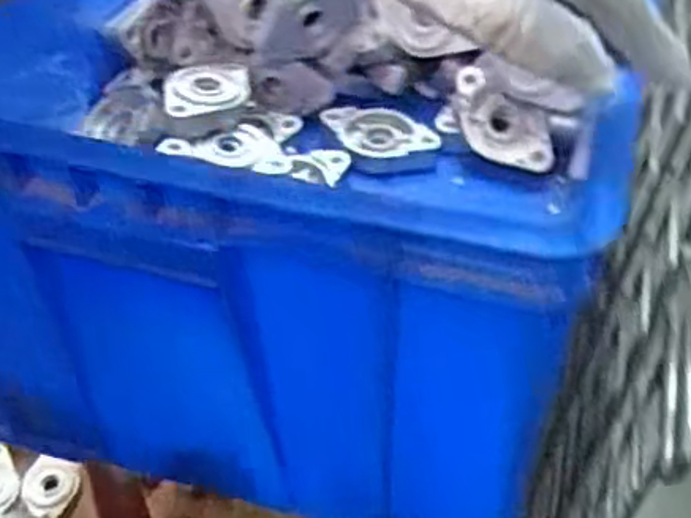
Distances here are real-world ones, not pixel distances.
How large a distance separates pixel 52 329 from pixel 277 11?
1.216 feet

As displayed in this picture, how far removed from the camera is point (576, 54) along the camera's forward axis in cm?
32.6

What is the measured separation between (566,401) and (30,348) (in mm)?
302

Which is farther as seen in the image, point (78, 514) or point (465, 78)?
point (78, 514)

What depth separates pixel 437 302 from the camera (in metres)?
0.40

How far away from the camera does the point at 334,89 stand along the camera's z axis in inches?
32.78

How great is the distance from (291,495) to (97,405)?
128mm

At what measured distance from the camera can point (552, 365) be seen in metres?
0.41

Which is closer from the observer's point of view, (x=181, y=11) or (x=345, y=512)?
(x=345, y=512)

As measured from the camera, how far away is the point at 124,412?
562mm

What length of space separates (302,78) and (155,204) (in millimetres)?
427

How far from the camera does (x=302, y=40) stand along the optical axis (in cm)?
78.8

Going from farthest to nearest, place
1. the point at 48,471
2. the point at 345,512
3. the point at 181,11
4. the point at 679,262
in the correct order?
1. the point at 48,471
2. the point at 181,11
3. the point at 345,512
4. the point at 679,262

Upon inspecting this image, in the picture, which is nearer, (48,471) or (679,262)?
(679,262)

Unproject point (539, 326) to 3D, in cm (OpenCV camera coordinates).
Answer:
(8.0, 2.8, 39.2)

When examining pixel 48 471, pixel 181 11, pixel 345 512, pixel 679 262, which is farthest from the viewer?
pixel 48 471

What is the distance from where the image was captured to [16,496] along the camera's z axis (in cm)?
109.9

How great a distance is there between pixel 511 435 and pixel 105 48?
475 millimetres

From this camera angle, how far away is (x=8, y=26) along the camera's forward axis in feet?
2.46

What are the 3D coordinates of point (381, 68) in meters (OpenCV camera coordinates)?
(0.032, -0.169, 0.839)

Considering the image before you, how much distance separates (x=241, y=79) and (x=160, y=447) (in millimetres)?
327

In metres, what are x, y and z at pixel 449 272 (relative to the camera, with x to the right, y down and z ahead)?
(0.042, 0.005, 0.380)

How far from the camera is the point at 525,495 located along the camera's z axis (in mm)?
490
